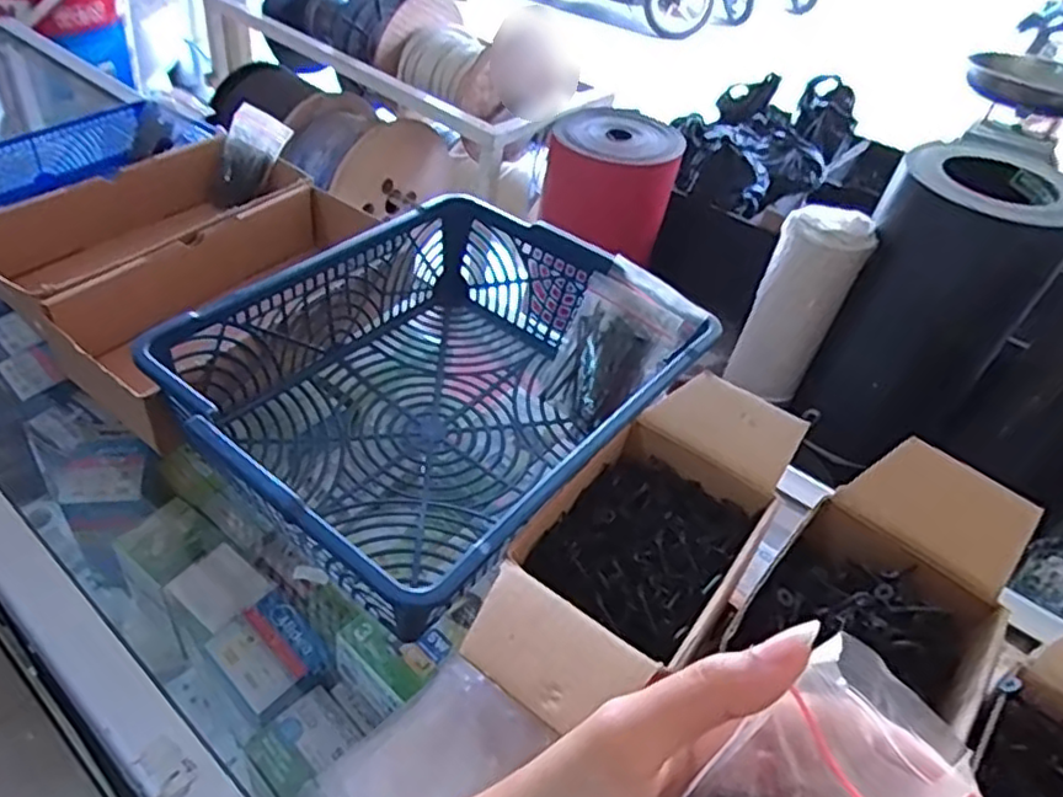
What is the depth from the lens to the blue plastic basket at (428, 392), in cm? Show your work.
Opposite edges: (313, 561), (623, 256)
Real size across the line of sight ≈ 27.5 cm
Size in pixels = √((623 − 313)² + (561 − 256)²) = 435 px
Focal length ≈ 740 px
Distance from the camera = focal length × real size / size in pixels = 740 × 27.5 / 435 = 46.8 cm
